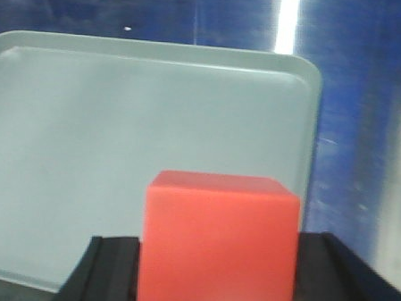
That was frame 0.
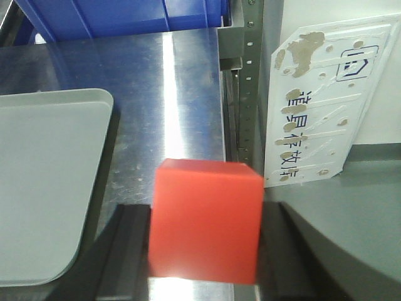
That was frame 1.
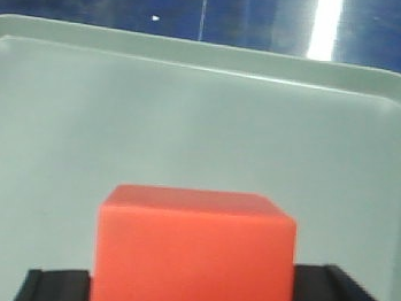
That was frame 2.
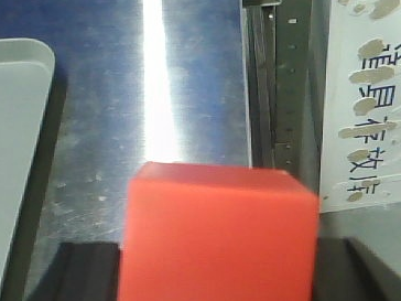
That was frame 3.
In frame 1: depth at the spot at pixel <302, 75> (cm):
80.5
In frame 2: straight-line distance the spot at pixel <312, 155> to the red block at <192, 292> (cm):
25.7
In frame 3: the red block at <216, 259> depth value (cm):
9.2
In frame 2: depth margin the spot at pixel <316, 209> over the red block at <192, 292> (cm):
22.5
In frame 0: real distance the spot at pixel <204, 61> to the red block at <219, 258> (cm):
33.2
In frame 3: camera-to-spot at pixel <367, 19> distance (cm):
79.7
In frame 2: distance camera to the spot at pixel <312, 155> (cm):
34.1
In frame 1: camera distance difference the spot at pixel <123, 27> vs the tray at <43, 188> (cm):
17.1
